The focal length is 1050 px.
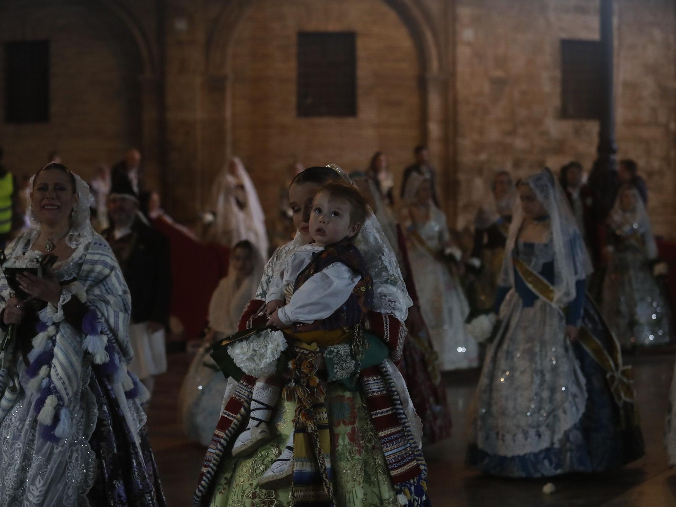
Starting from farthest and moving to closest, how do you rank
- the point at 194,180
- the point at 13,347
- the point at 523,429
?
the point at 194,180 → the point at 523,429 → the point at 13,347

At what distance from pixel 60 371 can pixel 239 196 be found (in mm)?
10252

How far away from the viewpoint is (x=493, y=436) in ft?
20.3

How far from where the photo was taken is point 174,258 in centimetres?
1185

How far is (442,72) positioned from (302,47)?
2542mm

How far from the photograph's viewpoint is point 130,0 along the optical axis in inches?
714

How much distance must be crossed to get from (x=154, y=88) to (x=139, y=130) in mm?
855

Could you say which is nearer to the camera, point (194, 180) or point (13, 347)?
point (13, 347)

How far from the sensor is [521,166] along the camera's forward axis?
19.2m

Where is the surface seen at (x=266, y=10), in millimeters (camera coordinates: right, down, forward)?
(-1280, -4320, 18642)

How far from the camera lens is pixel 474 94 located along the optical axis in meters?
18.7

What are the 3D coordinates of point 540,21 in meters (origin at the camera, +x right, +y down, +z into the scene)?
(3.73, -4.28, 19.29)

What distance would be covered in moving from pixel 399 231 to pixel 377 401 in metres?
2.94

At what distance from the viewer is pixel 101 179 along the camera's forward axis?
15.8 m

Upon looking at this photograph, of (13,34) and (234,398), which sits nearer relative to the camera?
(234,398)

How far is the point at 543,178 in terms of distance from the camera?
20.6 ft

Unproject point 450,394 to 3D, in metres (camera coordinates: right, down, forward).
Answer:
(0.99, 1.24, 9.23)

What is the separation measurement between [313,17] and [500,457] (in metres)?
13.7

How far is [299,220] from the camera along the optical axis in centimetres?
407

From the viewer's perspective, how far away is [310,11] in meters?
18.7

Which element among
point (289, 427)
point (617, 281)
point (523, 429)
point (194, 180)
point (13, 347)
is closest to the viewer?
point (289, 427)

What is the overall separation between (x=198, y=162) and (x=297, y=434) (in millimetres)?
14760

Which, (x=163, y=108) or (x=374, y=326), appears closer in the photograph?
(x=374, y=326)
